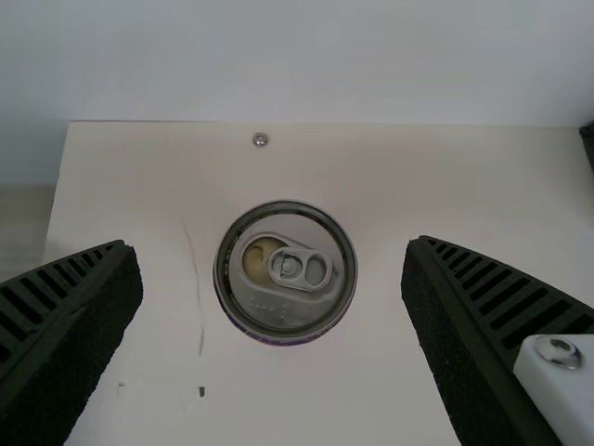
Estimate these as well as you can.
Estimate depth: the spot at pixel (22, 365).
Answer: 6.8 cm.
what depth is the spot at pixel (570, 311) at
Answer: 7.6 cm.
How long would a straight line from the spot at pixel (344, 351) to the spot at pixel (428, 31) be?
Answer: 23.1 cm.
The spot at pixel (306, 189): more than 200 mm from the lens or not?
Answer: Yes.
